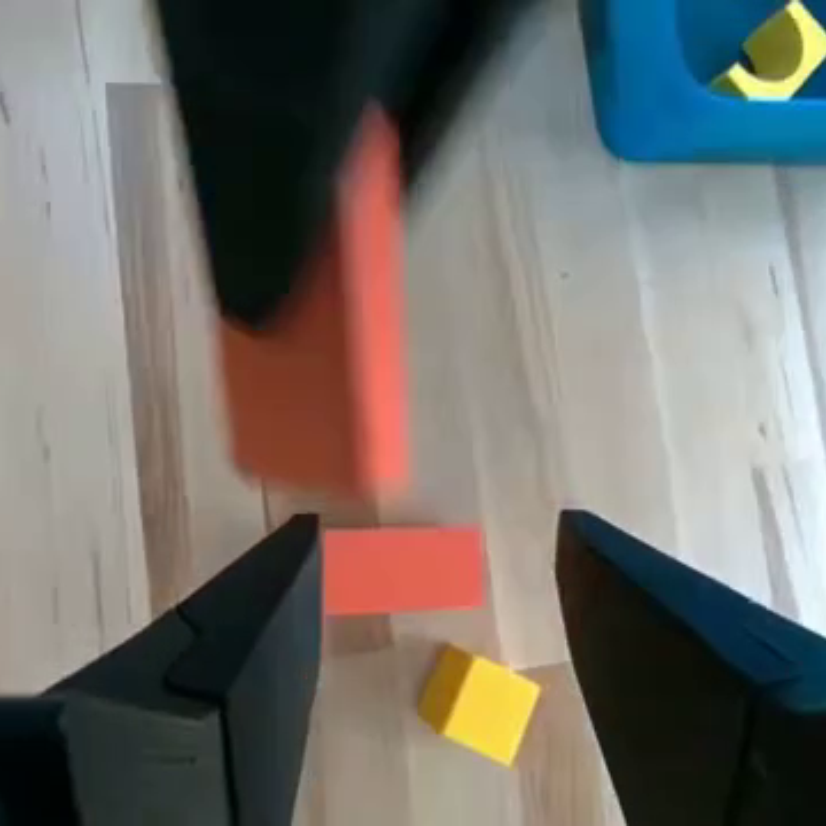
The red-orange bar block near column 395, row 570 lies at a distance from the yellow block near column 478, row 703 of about 5.6 cm.
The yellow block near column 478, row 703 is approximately 3.8 cm in width.
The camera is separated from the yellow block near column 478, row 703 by 26.5 cm.
